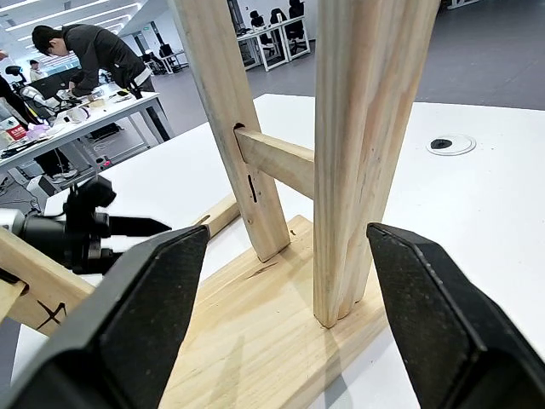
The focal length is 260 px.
Query: At what distance from the camera does the spot at pixel 200,248 appear?
a) 97 mm
b) 55 mm
Result: a) 97 mm
Query: Compute the depth of the spot at pixel 500,196 in camera coordinates.
a) 269 mm
b) 161 mm
c) 449 mm
Result: a) 269 mm
Query: Is the gap between the camera and the spot at pixel 484,161 smaller than 470 mm?
a) No
b) Yes
Result: b) Yes
Query: From where this photo was taken, how far away is the spot at pixel 90,288?
a) 295 mm
b) 184 mm
c) 114 mm
d) 71 mm
Result: b) 184 mm
Query: For the spot at pixel 370,194 and the spot at pixel 220,333, whose distance to the camera is larger?
a) the spot at pixel 370,194
b) the spot at pixel 220,333
Result: b) the spot at pixel 220,333
Query: the camera and the spot at pixel 240,121 less than 100 mm apart?
a) Yes
b) No
Result: b) No
Query: Roughly how far is the spot at pixel 500,196 from the spot at pixel 370,194 in the actual scene?
a) 897 mm
b) 130 mm
c) 471 mm
d) 247 mm
Result: d) 247 mm
